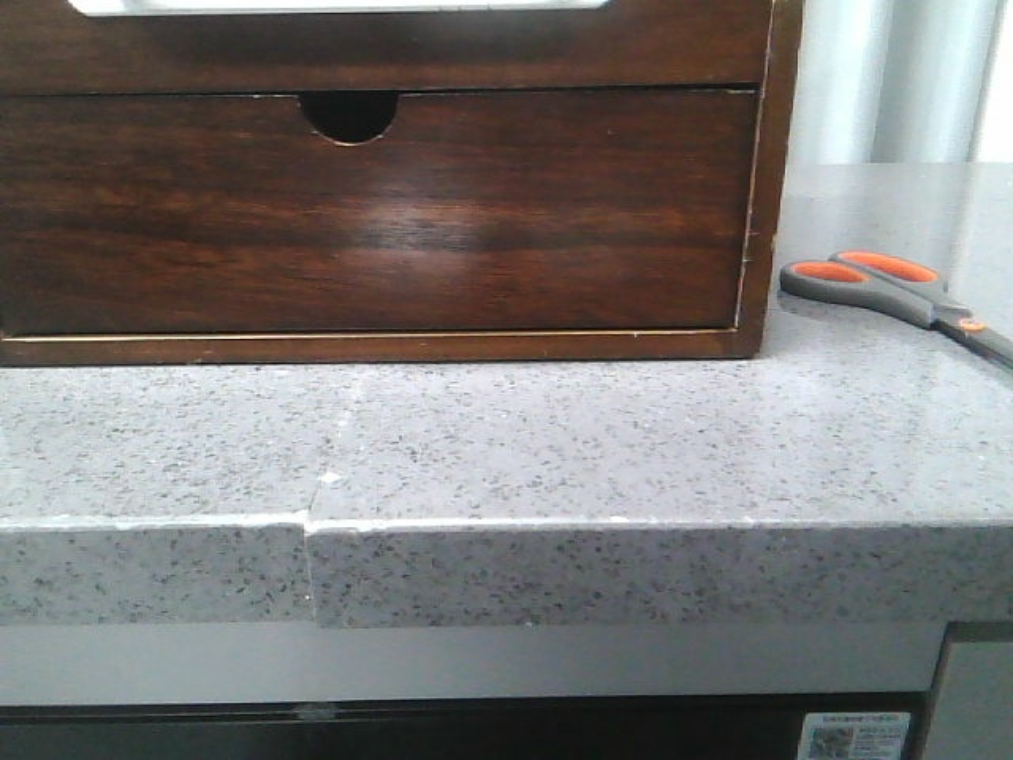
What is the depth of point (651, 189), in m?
0.319
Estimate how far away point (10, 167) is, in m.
0.317
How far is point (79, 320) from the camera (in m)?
0.340
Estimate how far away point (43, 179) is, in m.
0.319
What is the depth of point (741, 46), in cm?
29.9
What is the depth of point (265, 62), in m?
0.302
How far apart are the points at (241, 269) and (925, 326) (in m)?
0.317
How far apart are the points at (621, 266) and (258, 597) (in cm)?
19.2
